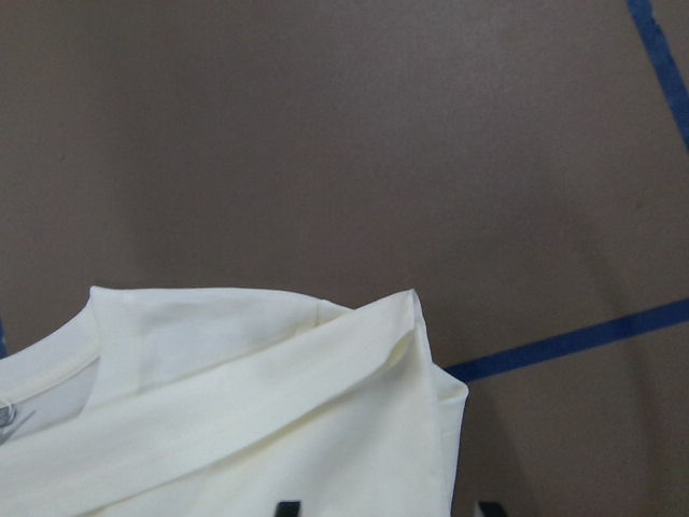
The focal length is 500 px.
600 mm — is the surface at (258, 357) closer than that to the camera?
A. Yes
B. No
A
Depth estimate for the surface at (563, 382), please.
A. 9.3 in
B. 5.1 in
A
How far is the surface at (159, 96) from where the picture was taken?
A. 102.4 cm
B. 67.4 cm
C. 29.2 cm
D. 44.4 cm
C
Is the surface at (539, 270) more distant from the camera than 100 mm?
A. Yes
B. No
A
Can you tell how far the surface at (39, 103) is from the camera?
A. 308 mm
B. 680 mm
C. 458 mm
A
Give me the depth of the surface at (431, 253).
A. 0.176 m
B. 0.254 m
B
